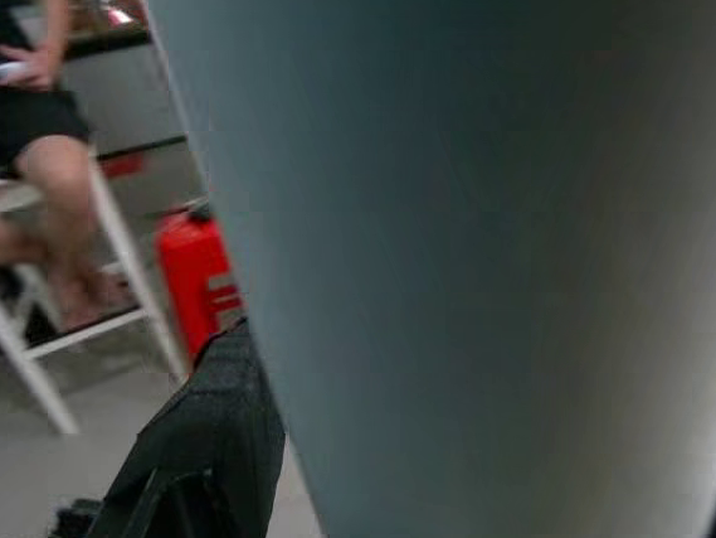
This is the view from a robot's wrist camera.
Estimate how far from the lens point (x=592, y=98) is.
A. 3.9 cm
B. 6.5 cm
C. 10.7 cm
A.
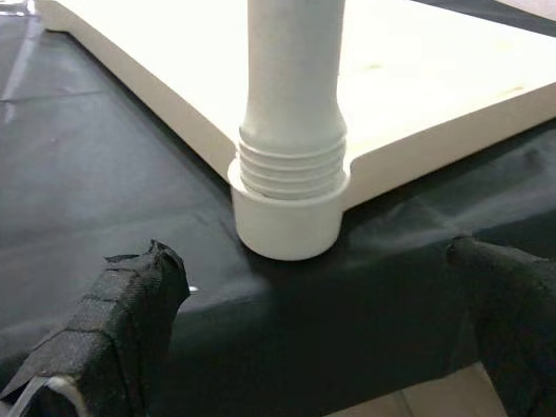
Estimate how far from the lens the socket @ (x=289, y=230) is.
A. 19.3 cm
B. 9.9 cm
A.
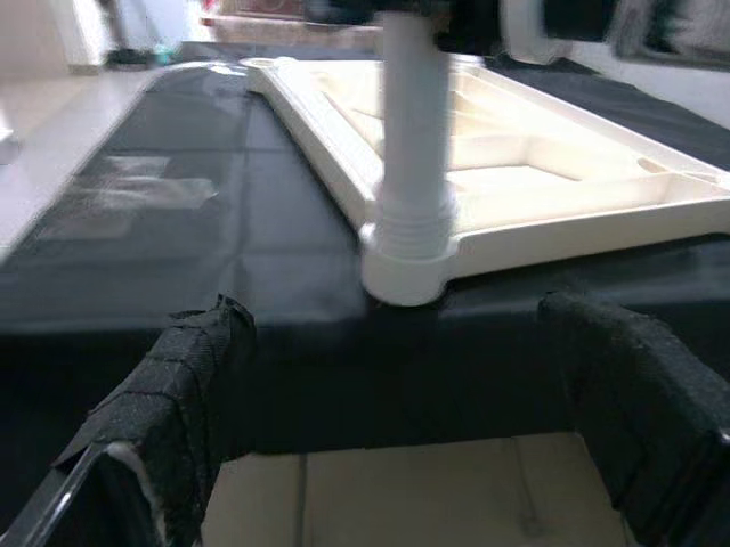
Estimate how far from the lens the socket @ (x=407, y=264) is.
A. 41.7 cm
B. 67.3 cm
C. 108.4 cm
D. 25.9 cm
D.
